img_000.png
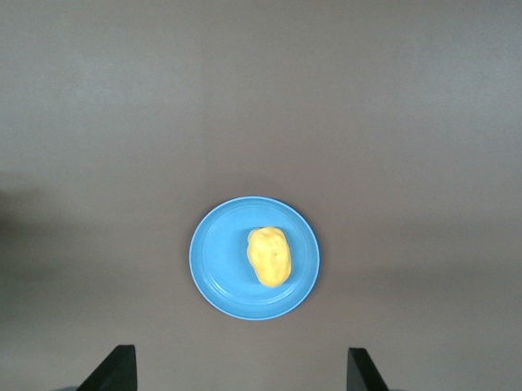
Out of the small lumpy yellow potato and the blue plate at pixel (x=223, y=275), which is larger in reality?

blue plate

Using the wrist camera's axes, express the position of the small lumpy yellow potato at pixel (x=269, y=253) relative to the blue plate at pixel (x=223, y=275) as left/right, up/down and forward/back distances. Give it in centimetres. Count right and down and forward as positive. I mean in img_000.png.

(+7.2, -3.9, -6.0)

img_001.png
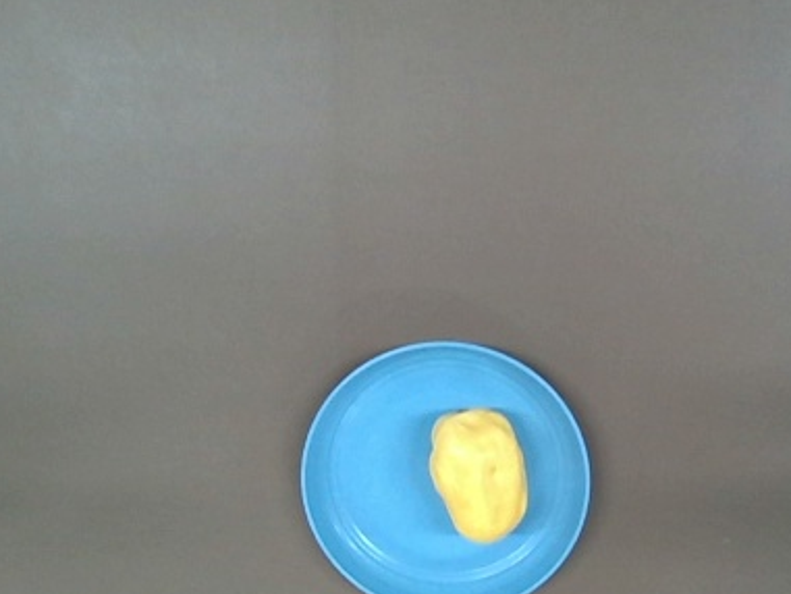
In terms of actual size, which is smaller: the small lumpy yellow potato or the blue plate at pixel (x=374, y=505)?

small lumpy yellow potato

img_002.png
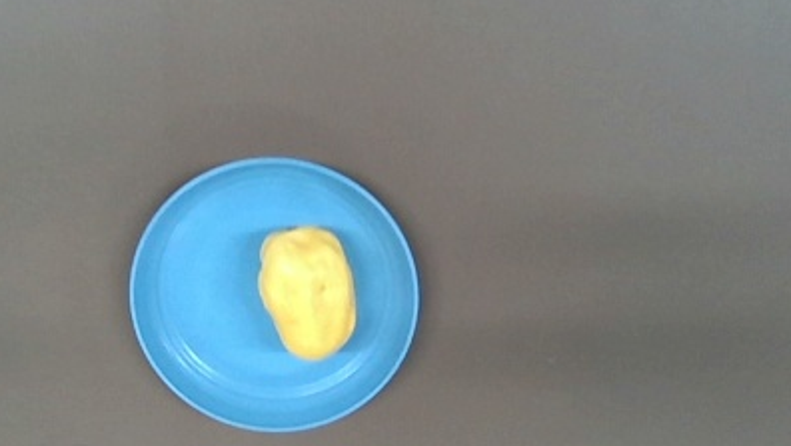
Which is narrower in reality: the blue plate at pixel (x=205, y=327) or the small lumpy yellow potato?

small lumpy yellow potato

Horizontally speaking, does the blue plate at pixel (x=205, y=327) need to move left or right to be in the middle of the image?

right

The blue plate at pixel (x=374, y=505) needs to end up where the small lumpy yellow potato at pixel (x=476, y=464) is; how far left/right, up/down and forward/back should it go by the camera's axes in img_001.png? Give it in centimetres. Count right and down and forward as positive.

(+7.2, -3.7, -5.6)

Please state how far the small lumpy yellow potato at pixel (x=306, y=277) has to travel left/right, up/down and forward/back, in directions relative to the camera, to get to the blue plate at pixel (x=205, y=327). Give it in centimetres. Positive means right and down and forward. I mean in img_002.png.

(-7.2, +3.7, +6.1)

